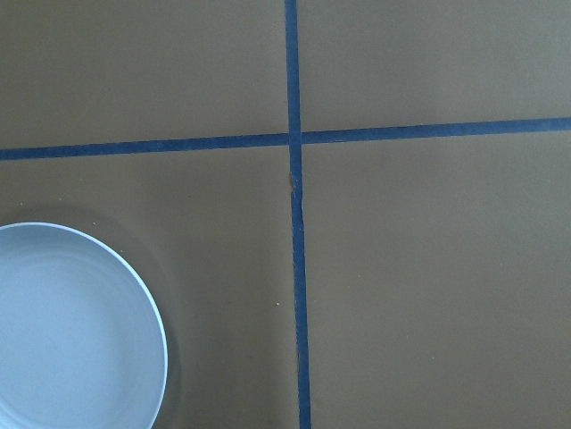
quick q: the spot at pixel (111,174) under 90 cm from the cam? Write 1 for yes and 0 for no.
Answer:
1
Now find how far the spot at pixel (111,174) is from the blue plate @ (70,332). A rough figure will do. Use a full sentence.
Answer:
As the crow flies, the blue plate @ (70,332) to the spot at pixel (111,174) is 15 cm.
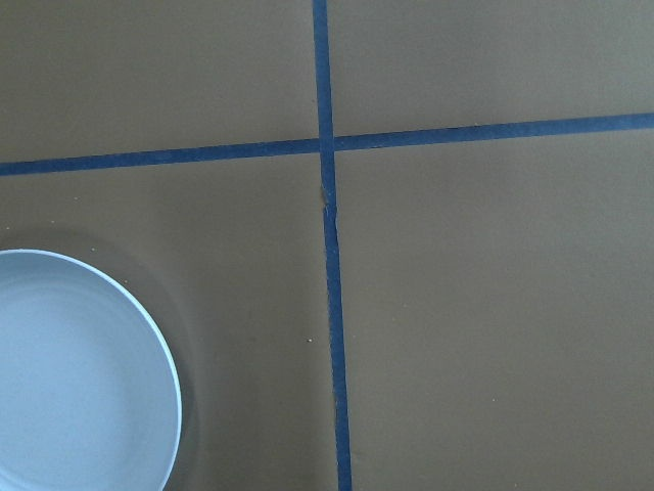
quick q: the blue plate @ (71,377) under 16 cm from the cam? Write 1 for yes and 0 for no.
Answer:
0
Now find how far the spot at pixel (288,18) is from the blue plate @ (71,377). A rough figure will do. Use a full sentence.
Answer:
As the crow flies, the blue plate @ (71,377) to the spot at pixel (288,18) is 32 cm.
